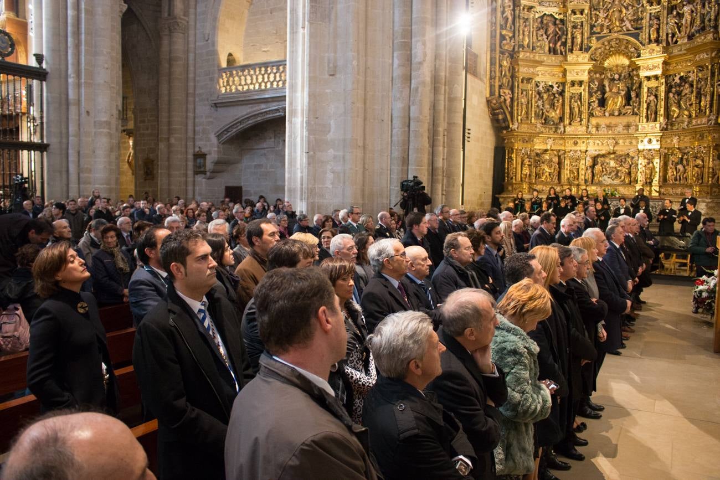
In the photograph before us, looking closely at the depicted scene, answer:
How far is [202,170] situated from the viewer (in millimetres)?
20391

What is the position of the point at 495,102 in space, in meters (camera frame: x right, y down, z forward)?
(4.48, -4.56, 18.77)

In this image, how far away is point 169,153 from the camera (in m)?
20.4

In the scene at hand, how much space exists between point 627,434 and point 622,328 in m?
3.92

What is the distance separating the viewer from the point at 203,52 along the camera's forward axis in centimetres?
2022

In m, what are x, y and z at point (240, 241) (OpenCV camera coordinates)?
(-1.33, 0.01, 6.32)

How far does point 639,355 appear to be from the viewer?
24.3ft

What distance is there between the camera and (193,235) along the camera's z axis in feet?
9.59

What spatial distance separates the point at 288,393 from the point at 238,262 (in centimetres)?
420

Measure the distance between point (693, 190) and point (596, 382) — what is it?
570 inches

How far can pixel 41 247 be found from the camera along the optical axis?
5.36 m

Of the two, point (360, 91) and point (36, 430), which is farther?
point (360, 91)

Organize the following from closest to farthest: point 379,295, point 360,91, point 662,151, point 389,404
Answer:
point 389,404 < point 379,295 < point 360,91 < point 662,151

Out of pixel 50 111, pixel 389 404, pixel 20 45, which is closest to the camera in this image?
pixel 389 404

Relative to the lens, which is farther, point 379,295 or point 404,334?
point 379,295

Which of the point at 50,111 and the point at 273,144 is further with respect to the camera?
the point at 273,144

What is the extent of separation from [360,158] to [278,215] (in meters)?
1.88

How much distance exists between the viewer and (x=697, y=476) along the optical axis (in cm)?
427

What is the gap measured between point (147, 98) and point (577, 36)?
15.7 meters

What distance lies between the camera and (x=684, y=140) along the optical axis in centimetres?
1827

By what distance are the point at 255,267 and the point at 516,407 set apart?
7.42 feet

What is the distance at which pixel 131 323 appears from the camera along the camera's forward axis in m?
5.55

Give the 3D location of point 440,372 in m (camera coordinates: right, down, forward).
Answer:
(0.34, 0.57, 2.43)
